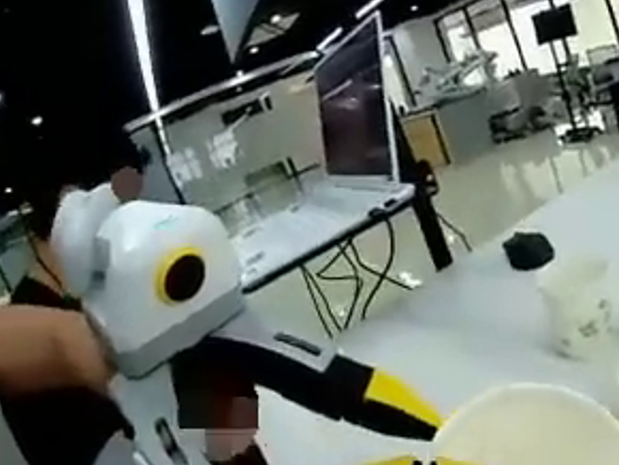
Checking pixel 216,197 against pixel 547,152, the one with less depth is pixel 547,152.
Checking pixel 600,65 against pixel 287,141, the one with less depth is pixel 600,65.
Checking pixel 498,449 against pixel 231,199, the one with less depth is pixel 498,449.
